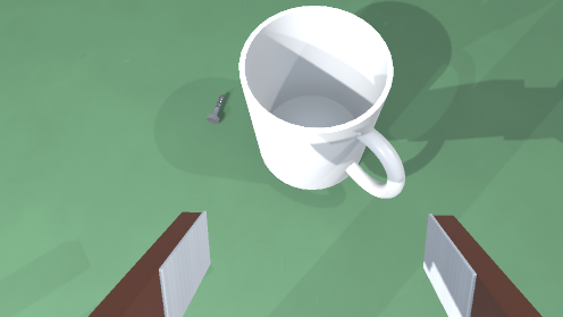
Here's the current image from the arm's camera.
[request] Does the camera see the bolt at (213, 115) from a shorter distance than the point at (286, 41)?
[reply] No.
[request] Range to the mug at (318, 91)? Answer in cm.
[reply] 28.1
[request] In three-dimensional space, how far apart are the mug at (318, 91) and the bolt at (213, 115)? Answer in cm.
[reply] 8.6
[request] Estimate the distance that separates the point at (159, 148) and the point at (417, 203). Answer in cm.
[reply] 20.4
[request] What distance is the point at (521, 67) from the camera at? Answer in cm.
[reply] 29.1
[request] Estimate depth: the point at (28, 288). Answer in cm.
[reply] 24.7
